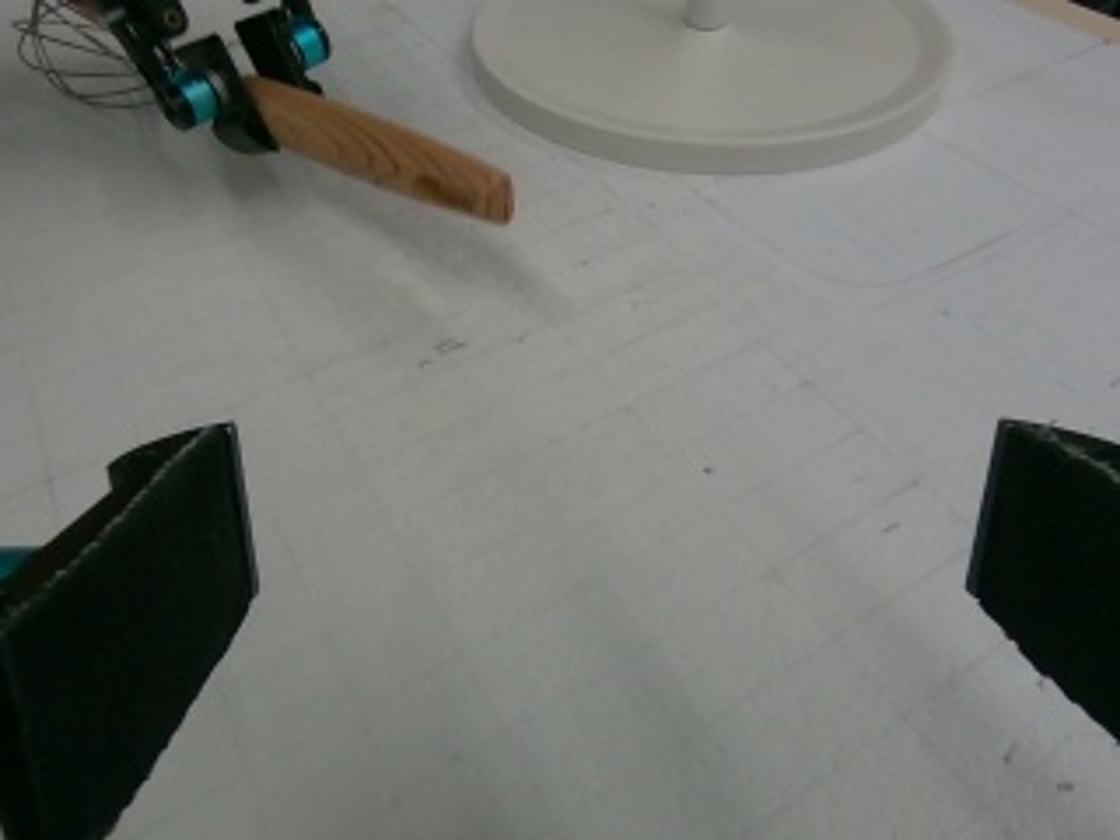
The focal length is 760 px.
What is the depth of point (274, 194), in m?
0.279
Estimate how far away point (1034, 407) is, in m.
0.203
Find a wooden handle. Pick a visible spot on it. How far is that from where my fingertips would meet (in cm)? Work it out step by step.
Where the fingertips would meet: pixel (587, 463), depth ≈ 11.2 cm
Wooden handle: pixel (323, 131), depth ≈ 23.7 cm
Ahead = object depth - fingertip depth = 23.7 - 11.2 = 12.5 cm
Right of the fingertips ≈ -7.2 cm
Down from the fingertips ≈ -9.7 cm
Distance = √(ahead² + right² + down²) = √(12.5² + (-7.2)² + (-9.7)²) = 17.4 cm
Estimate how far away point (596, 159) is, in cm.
28.8
